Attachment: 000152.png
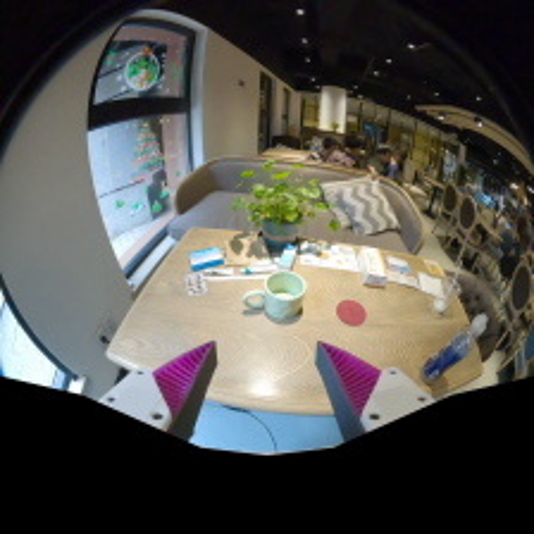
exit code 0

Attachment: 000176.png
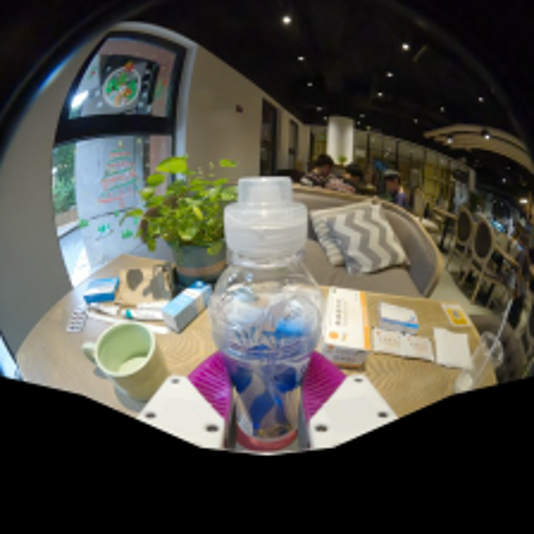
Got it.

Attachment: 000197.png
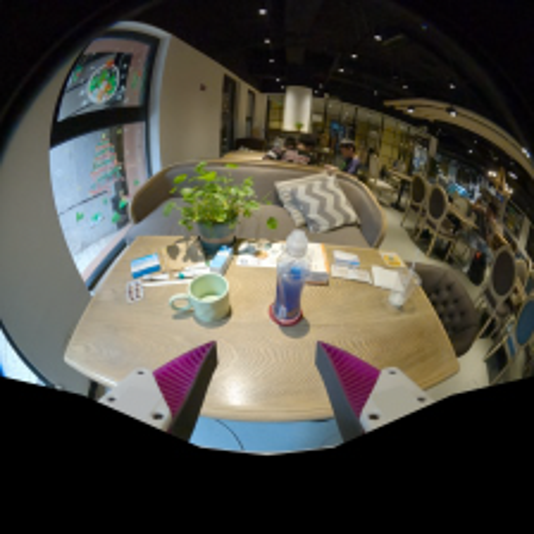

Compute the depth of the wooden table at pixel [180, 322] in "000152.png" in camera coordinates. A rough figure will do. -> 49 centimeters
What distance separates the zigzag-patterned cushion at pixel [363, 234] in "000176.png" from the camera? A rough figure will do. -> 106 centimeters
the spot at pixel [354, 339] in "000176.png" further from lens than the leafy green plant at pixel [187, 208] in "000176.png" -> no
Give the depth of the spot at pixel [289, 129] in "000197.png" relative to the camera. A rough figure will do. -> 438 centimeters
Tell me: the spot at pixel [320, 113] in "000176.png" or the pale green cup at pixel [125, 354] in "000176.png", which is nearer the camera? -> the pale green cup at pixel [125, 354] in "000176.png"
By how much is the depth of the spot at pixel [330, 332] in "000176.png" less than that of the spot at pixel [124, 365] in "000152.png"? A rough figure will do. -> 7 centimeters
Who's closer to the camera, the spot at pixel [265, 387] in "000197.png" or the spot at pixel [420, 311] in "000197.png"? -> the spot at pixel [265, 387] in "000197.png"
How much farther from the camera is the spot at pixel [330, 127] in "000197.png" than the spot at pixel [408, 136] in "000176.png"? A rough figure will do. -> 110 centimeters
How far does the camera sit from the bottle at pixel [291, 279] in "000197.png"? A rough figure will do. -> 40 centimeters
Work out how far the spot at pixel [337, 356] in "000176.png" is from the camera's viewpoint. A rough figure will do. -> 29 centimeters
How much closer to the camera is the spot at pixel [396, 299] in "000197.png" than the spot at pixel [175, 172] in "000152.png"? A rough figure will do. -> 98 centimeters
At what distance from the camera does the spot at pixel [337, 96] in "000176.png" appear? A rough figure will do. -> 319 centimeters
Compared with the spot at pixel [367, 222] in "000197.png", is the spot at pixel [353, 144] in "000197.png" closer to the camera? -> no
